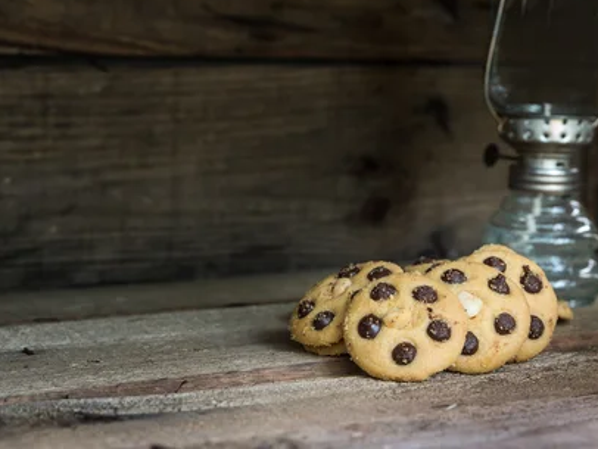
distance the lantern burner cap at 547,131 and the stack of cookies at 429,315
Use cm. 19.7
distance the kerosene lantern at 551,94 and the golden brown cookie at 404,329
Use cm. 26.8
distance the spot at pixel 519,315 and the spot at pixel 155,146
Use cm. 32.0
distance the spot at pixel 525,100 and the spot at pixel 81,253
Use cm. 28.1
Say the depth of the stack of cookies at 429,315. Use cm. 73.6
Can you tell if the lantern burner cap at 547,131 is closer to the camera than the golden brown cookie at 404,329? no
